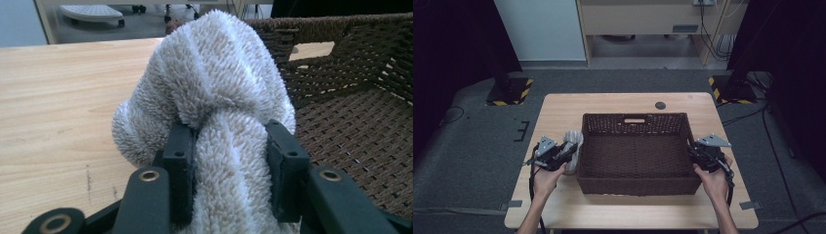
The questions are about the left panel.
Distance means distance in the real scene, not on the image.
The point at (134, 72) to the point at (331, 97), how far? No need to be exact.
Somewhere around 29 centimeters.

depth check: the point at (3, 200) beyond the point at (242, 66)? Return a boolean.
True

Can you see whether the point at (362, 198) or the towel at (216, 78) is farther from the camera?
The towel at (216, 78) is the more distant one.

The point at (331, 97) — depth? No need to be exact.
Maybe 35 centimeters.

which one is more distant the point at (366, 138) or the point at (134, 72)
The more distant is the point at (134, 72).

Straight-line distance, the towel at (216, 78) to the point at (242, 66)? No need to be exact.
About 1 centimeter, straight-line.

